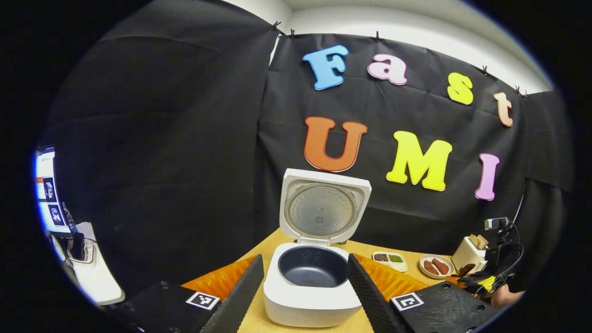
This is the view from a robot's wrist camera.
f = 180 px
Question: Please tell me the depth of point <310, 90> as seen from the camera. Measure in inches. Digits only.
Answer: 35.1

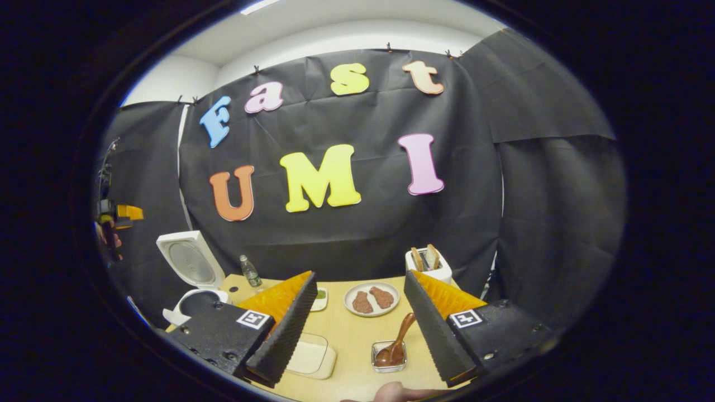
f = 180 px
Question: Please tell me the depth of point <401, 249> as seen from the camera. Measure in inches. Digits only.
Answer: 32.9

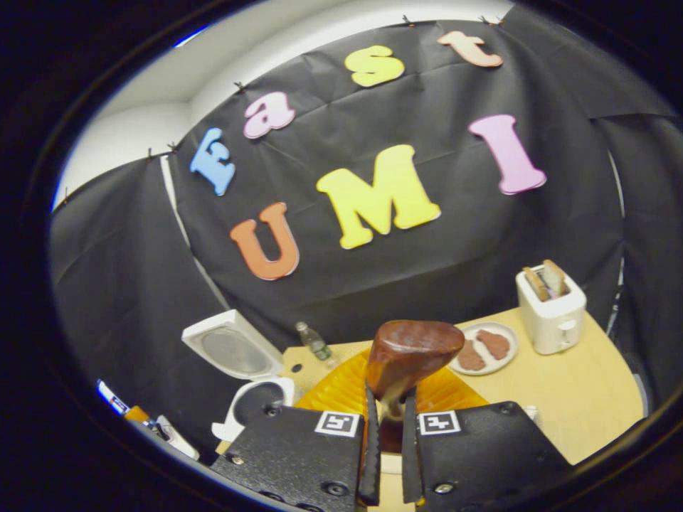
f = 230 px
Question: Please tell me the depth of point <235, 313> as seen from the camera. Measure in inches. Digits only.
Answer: 18.7

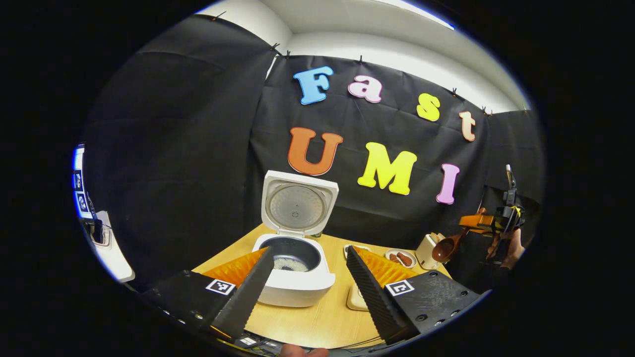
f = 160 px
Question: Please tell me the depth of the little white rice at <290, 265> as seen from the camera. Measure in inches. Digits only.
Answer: 17.5

